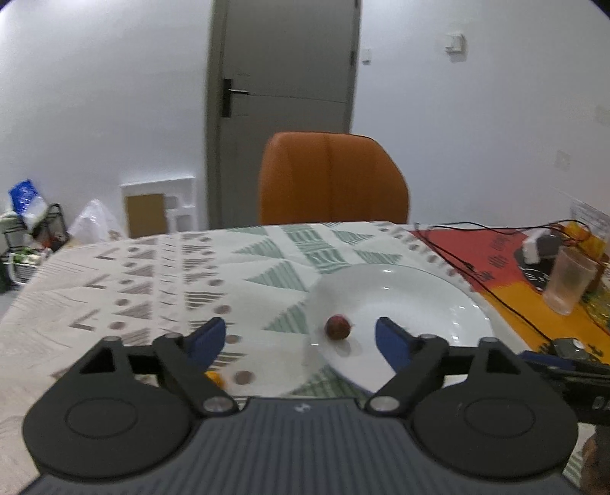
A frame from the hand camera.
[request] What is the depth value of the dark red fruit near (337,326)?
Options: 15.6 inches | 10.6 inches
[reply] 10.6 inches
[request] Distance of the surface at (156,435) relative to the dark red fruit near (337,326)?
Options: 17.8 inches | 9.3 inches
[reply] 9.3 inches
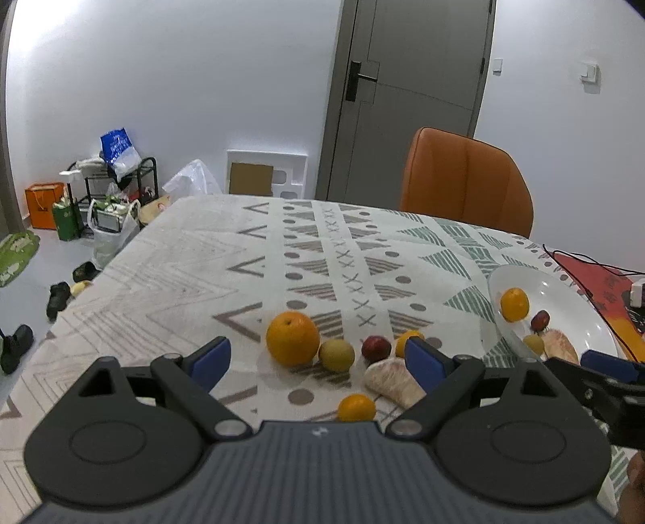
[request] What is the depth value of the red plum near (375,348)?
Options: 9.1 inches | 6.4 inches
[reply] 9.1 inches
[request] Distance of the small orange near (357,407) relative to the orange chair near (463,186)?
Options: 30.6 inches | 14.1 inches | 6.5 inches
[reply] 30.6 inches
